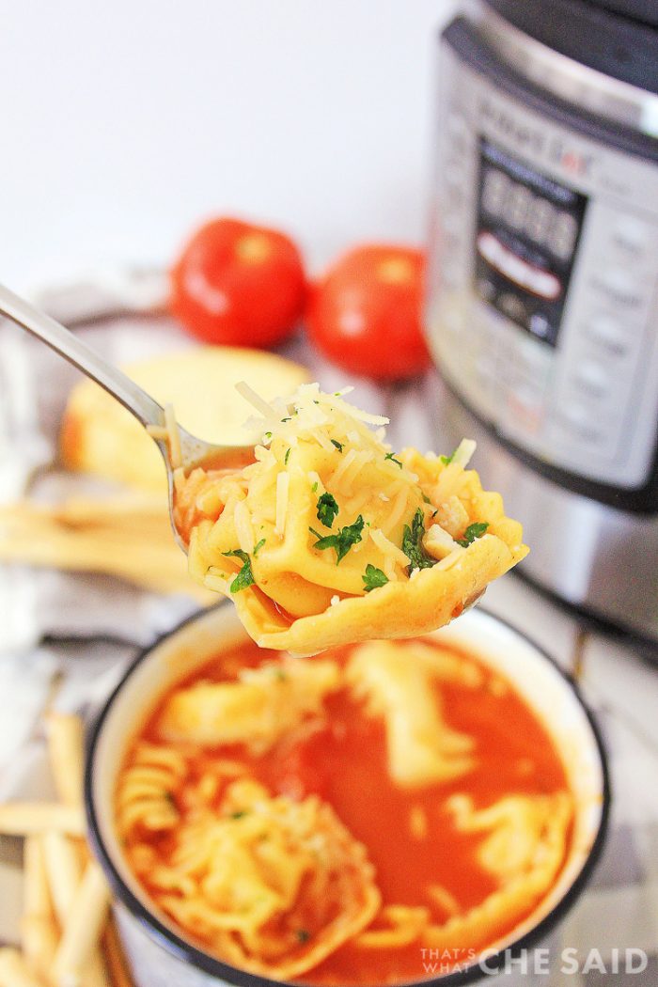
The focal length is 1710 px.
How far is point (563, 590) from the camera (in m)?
0.707
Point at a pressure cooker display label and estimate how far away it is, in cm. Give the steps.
Position in the image: (524, 242)
Edge pixels: (506, 151), (540, 338)
Size in pixels = sqrt((540 - 506)^2 + (338 - 151)^2) = 190 px
Actual size ≈ 7.1 cm
Depth = focal length * actual size / size in pixels = 1710 * 7.1 / 190 = 63.9 cm
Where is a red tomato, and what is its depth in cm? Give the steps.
Position in the image: (372, 312)
Edge pixels: (370, 244), (374, 377)
Size in pixels = sqrt((374 - 370)^2 + (377 - 244)^2) = 133 px
Actual size ≈ 6.5 cm
Depth = focal length * actual size / size in pixels = 1710 * 6.5 / 133 = 83.6 cm
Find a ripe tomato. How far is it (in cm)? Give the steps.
Position in the image: (238, 284)
Edge pixels: (171, 275), (305, 293)
Size in pixels = sqrt((305 - 171)^2 + (293 - 275)^2) = 135 px
Actual size ≈ 6.9 cm
Depth = focal length * actual size / size in pixels = 1710 * 6.9 / 135 = 87.4 cm
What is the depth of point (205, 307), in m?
0.862
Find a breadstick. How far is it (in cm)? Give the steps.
Position in the image: (37, 911)
Edge pixels: (33, 836), (40, 975)
Size in pixels = sqrt((40 - 33)^2 + (975 - 836)^2) = 139 px
Actual size ≈ 4.9 cm
Depth = focal length * actual size / size in pixels = 1710 * 4.9 / 139 = 60.3 cm
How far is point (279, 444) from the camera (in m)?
0.522
